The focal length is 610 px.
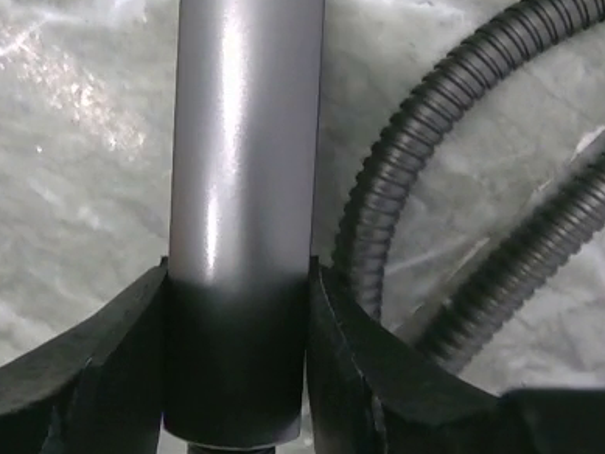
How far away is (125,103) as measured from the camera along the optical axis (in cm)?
15.6

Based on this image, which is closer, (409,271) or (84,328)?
(84,328)

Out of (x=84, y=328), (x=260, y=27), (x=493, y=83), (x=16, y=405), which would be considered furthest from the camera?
(x=493, y=83)

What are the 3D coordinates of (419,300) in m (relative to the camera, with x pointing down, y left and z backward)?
(0.021, -0.032, -0.176)

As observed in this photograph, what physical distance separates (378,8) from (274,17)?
0.036m

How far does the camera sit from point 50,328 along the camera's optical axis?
17.7 centimetres

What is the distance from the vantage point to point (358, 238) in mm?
152

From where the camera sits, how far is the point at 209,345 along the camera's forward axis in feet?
0.429

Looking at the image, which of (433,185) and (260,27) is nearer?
(260,27)

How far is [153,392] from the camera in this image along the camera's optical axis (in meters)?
0.108

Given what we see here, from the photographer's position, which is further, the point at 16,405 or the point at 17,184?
the point at 17,184

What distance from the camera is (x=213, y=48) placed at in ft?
0.416

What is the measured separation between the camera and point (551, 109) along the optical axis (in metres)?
0.159

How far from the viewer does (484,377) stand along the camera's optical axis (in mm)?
184

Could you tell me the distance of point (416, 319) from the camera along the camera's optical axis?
0.178m

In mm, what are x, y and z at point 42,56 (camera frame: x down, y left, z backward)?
(-44, 67, -152)

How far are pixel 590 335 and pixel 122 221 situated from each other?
0.446 feet

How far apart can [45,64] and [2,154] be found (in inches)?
1.10

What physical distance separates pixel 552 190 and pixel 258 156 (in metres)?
0.084

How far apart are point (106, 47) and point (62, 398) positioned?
0.107 m

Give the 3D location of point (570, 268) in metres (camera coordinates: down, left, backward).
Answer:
(0.011, -0.073, -0.174)

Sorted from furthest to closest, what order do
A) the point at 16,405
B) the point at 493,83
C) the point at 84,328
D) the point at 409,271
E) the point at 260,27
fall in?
the point at 409,271 > the point at 493,83 > the point at 260,27 > the point at 84,328 > the point at 16,405

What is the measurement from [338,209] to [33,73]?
8.8 centimetres
